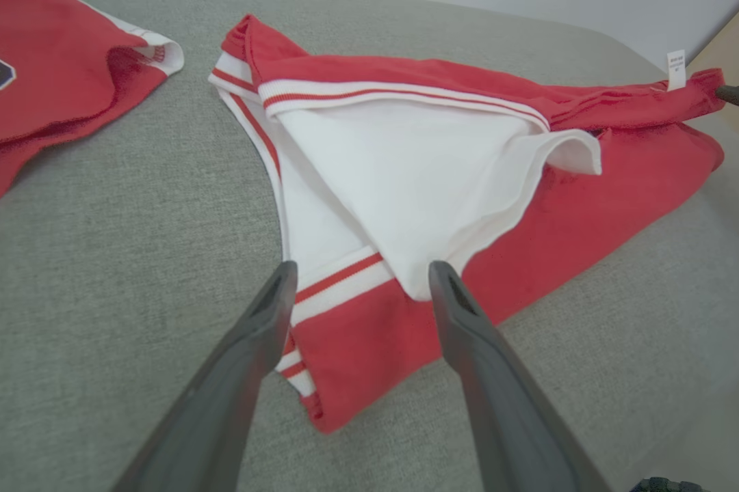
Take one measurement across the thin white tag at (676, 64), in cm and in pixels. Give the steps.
Real size ≈ 3.1 cm
Edges: (676, 51), (676, 88)
Apparent size = 88 − 51 = 37 px
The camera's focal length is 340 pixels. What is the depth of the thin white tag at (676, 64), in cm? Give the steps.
Distance from the camera = focal length × real size ÷ apparent size = 340 × 3.1 ÷ 37 = 28.5 cm
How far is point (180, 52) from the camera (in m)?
0.17
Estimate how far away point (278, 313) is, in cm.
8.6
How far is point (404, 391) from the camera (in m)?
0.13
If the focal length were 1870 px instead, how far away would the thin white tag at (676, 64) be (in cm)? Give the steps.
Distance from the camera = focal length × real size ÷ apparent size = 1870 × 3.1 ÷ 37 = 156.7 cm
